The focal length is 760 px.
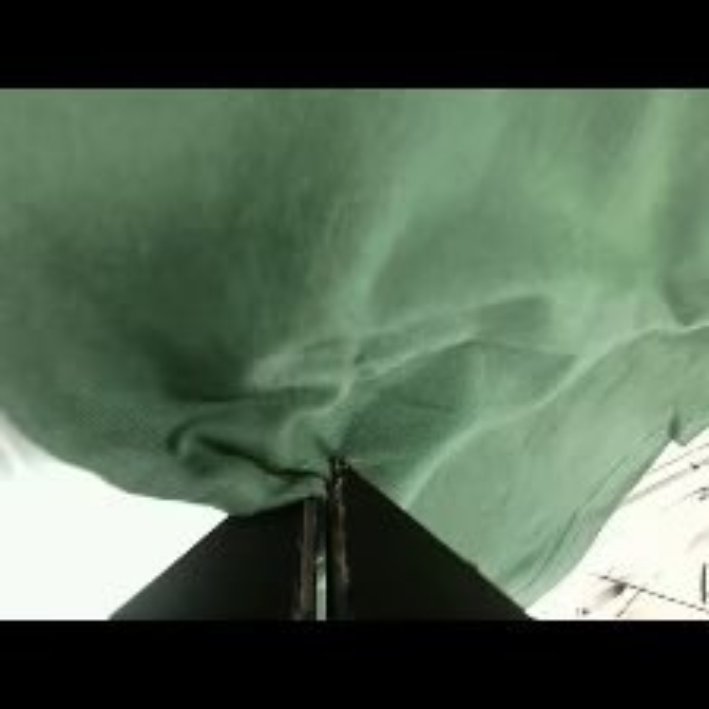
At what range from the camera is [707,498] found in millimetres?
369
